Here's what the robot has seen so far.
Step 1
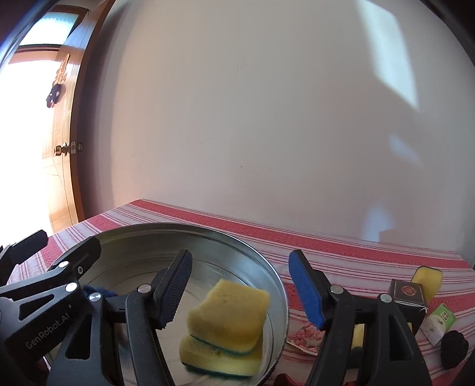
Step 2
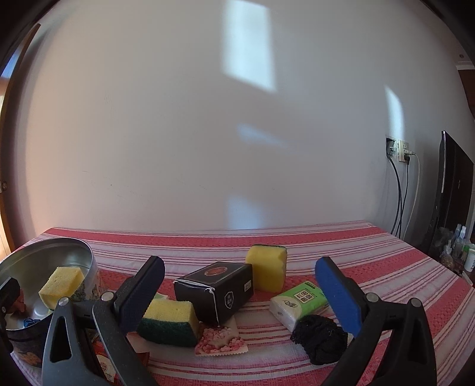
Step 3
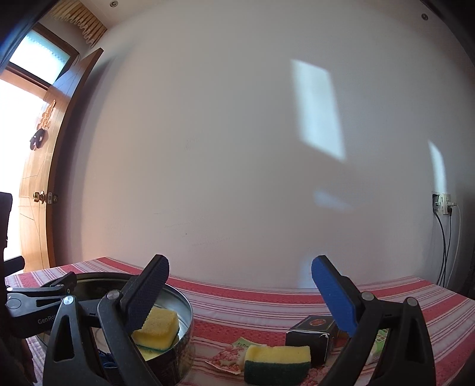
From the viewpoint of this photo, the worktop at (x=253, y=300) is 39.1 centimetres away.
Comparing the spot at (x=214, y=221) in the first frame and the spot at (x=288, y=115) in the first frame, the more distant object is the spot at (x=214, y=221) in the first frame.
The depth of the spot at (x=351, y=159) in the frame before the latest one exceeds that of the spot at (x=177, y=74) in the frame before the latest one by 10.3 centimetres.
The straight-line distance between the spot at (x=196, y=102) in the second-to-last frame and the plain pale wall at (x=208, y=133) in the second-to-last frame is 8.7 centimetres.
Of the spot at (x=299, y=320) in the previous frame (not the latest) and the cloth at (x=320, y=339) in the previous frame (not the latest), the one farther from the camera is the spot at (x=299, y=320) in the previous frame (not the latest).
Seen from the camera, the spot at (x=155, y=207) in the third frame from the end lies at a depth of 53.1 centimetres.
